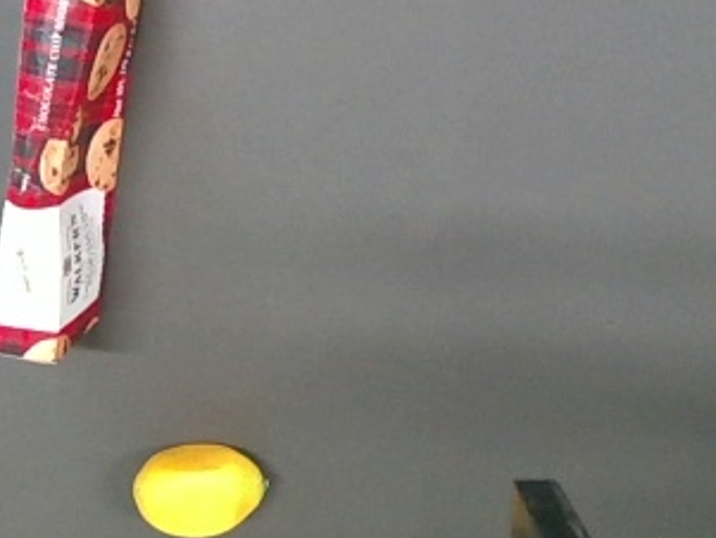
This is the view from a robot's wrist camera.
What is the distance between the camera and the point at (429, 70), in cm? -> 55.3
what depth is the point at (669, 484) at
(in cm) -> 64.9
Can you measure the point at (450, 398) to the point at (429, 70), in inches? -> 8.5
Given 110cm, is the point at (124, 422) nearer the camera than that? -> Yes
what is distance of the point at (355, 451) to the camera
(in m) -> 0.624
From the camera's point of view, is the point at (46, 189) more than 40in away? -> No
